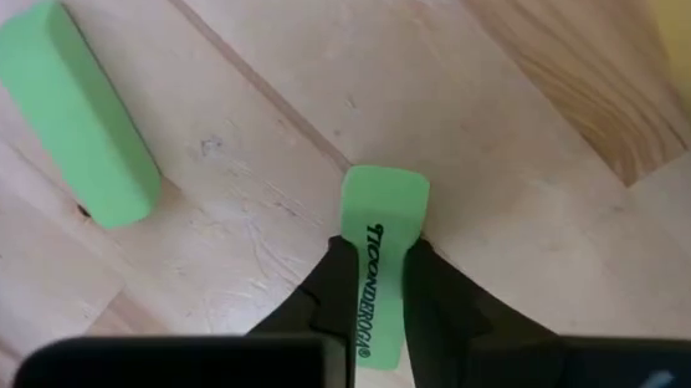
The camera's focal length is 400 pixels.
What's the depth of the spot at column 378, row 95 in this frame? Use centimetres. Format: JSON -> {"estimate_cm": 7.8}
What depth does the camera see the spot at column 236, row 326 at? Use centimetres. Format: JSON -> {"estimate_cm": 11.1}
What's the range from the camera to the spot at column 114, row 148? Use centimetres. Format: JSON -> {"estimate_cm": 8.5}
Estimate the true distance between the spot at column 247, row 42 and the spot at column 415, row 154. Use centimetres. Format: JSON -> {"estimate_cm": 4.0}
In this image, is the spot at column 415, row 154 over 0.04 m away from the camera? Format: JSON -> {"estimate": true}
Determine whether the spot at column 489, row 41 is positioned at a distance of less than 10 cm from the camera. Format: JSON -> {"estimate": true}
